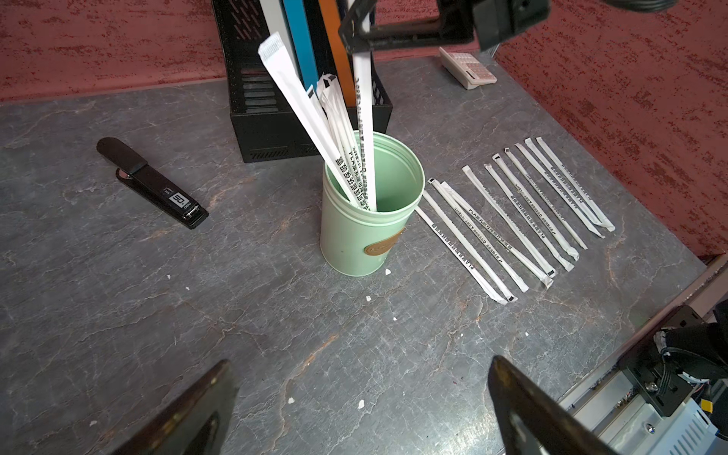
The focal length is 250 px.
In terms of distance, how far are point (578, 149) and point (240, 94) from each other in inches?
29.92

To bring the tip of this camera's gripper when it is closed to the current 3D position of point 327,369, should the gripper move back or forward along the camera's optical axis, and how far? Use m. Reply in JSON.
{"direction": "forward", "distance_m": 0.213}

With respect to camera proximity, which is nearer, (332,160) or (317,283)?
(332,160)

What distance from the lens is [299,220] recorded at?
1.302 ft

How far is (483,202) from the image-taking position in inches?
18.79

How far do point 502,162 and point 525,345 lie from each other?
1.121 ft

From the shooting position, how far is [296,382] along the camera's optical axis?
0.30 m

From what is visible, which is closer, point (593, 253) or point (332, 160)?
point (332, 160)

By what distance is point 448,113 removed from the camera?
59.4cm

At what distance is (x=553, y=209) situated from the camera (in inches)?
19.63

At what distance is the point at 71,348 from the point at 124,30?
1.527 ft

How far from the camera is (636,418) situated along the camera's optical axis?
0.34 meters

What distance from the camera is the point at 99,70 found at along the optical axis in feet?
1.49

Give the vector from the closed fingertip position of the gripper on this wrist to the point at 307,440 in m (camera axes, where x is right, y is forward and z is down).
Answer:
(-0.057, 0.178, 0.165)

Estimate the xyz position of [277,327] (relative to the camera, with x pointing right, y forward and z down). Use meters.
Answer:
(-0.104, 0.320, 0.120)

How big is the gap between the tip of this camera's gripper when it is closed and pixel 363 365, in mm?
248

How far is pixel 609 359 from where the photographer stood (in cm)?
37.5

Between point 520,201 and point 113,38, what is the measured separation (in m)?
0.77

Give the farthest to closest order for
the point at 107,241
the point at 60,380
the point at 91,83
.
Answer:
the point at 91,83 > the point at 107,241 > the point at 60,380

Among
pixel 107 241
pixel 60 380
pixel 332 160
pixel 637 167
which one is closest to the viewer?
pixel 332 160

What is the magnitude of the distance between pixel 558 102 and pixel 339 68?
675 mm

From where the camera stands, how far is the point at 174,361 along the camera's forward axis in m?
0.29

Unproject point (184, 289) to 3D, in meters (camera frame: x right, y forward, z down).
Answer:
(-0.223, 0.323, 0.076)

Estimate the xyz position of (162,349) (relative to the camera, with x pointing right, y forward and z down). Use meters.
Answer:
(-0.226, 0.289, 0.132)

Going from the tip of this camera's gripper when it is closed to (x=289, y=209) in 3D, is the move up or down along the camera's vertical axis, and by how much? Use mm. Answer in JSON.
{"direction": "up", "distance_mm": 74}

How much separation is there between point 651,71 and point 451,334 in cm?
68.1

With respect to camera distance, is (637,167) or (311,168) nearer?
(311,168)
